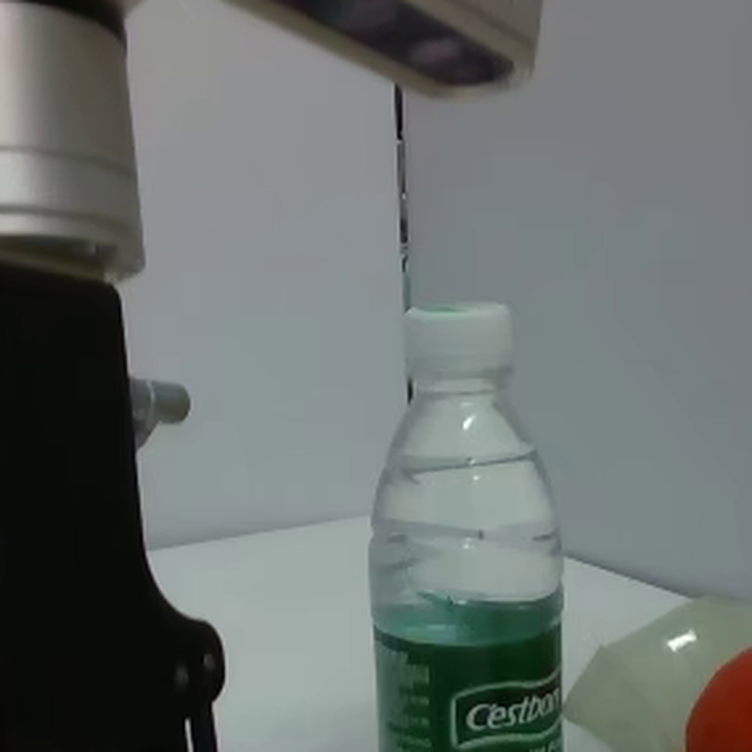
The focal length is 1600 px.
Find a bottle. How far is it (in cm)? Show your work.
Location: (464, 552)
Endpoints: (372, 595), (562, 595)
Size in the image = 562 - 372 = 190 px
True size: about 5.8 cm
Distance = focal length * true size / size in the image = 1600 * 5.8 / 190 = 48.8 cm
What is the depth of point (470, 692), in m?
0.48
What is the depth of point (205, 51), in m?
0.91
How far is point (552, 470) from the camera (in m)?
0.90
